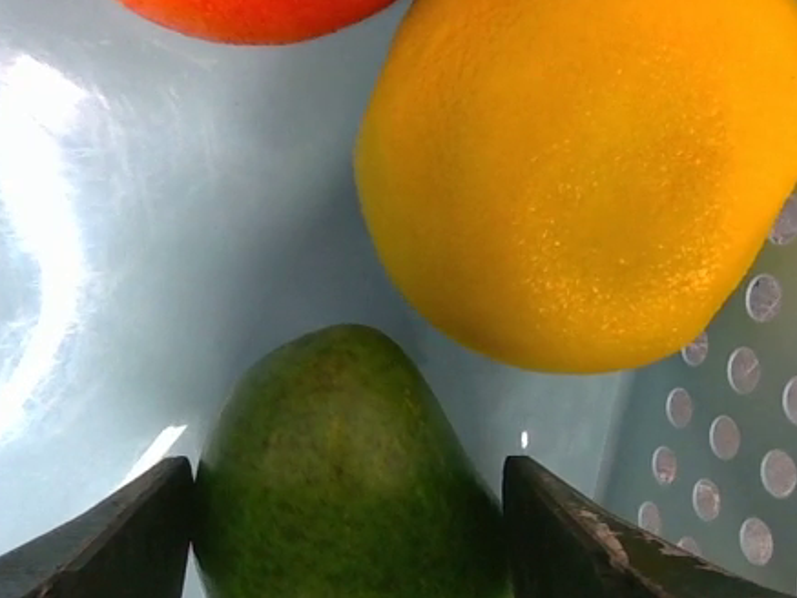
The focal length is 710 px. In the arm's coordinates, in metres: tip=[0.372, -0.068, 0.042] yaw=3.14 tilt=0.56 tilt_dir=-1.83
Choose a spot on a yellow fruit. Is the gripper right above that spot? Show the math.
Yellow fruit: at (593, 126)
Spot straight below the gripper: (344, 473)
Offset right in the picture ≈ 0.031 m
Offset up in the picture ≈ 0.068 m
Picture right, in the arm's axes = (cos(yaw), sin(yaw)) = (cos(3.14), sin(3.14)) = (-1.000, 0.002)
Picture up, in the arm's axes = (-sin(yaw), cos(yaw)) = (-0.002, -1.000)
Move = offset right * picture right + offset up * picture up = 0.031 * (-1.000, 0.002) + 0.068 * (-0.002, -1.000) = (-0.031, -0.068) m
Target = tip + move = (0.372, -0.068) + (-0.031, -0.068) = (0.341, -0.136) m
Length of the move = sqrt((-0.031)^2 + (-0.068)^2) = 0.075 m
Lined up (within 0.02 m)? 0.075 >= 0.02, so no
